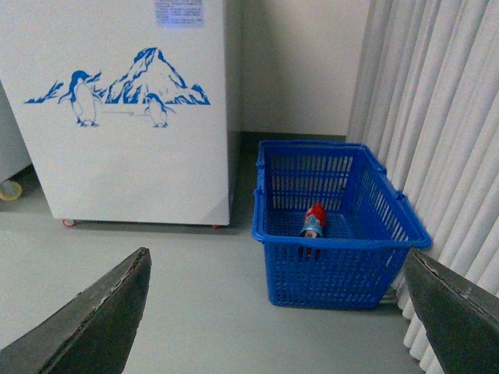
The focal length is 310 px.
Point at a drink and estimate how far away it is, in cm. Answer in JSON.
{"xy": [313, 220], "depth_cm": 91.7}
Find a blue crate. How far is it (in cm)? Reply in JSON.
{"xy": [343, 258], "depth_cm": 63.7}
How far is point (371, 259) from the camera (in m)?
0.63
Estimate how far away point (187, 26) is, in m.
0.64
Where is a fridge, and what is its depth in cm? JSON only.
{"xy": [118, 117], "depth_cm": 73.9}
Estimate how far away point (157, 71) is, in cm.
68.2
